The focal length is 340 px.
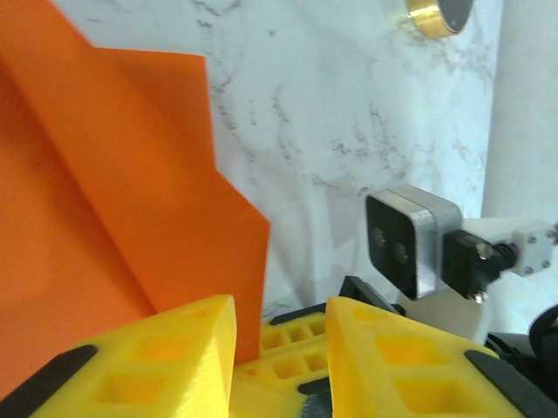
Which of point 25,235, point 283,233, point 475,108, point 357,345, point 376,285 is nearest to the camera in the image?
point 357,345

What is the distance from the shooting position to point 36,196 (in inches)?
3.87

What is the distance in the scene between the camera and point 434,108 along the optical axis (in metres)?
0.343

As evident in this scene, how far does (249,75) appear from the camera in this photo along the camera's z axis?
15.6cm

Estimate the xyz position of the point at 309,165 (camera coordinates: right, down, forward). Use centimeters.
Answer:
(1.8, -2.4, 19.6)

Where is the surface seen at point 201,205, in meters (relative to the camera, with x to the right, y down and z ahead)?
(-0.029, -0.001, 0.132)

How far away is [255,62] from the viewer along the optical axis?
15.8 cm

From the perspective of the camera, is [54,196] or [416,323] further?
[54,196]

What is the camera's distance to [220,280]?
0.465 feet

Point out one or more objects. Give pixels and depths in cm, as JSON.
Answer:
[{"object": "paper", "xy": [114, 192], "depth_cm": 11.2}]

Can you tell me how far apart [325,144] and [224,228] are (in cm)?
9.6

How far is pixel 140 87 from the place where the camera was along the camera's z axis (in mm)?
118

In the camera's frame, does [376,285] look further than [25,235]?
Yes

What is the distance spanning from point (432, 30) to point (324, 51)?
0.155 metres

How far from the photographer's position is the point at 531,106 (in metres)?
0.547

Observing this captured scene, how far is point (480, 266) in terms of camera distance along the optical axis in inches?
5.11
